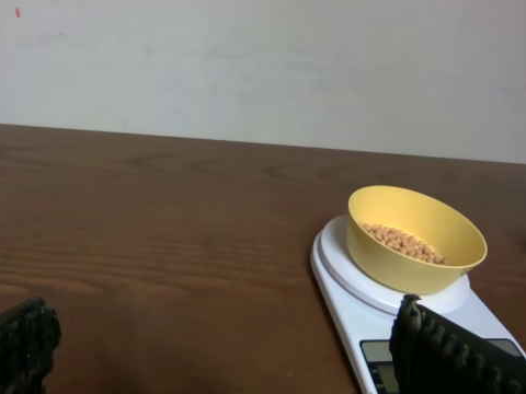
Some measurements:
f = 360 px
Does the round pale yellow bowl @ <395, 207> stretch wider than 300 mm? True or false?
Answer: false
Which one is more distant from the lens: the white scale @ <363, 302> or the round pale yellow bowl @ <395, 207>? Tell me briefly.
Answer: The round pale yellow bowl is farther.
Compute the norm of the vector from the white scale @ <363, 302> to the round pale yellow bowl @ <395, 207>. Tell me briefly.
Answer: About 119 mm.
